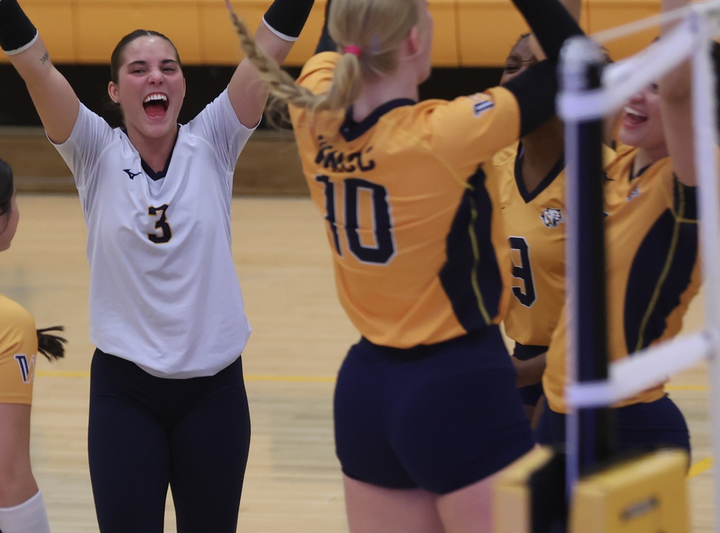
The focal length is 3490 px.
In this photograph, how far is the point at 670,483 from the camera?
460 cm

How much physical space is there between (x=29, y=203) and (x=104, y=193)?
1364 cm

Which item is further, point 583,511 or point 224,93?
point 224,93

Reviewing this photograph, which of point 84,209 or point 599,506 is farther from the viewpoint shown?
point 84,209

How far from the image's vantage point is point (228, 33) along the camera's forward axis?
861 inches

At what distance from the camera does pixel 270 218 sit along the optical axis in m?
20.7

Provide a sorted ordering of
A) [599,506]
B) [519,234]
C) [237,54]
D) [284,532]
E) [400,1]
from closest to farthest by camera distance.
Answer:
[599,506], [400,1], [519,234], [284,532], [237,54]

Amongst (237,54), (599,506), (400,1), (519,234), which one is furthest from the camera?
(237,54)

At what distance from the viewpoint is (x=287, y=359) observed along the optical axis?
51.7 feet

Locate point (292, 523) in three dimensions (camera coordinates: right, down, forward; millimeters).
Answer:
(-232, 883, 12028)

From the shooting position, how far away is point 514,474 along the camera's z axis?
15.2 feet

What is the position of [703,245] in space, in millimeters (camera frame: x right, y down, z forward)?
(504, -30, 5146)

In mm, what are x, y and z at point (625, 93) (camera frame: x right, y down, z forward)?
(353, -231, 4667)

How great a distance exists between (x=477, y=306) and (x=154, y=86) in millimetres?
1980

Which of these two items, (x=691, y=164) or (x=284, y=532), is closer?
(x=691, y=164)

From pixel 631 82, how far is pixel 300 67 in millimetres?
18287

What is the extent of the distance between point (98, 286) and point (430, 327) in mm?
1978

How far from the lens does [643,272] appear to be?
7042 millimetres

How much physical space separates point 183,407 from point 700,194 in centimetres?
319

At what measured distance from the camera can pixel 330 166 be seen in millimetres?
6390

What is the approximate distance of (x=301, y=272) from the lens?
1836cm

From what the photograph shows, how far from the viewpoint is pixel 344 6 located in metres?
6.28

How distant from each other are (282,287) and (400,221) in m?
11.6
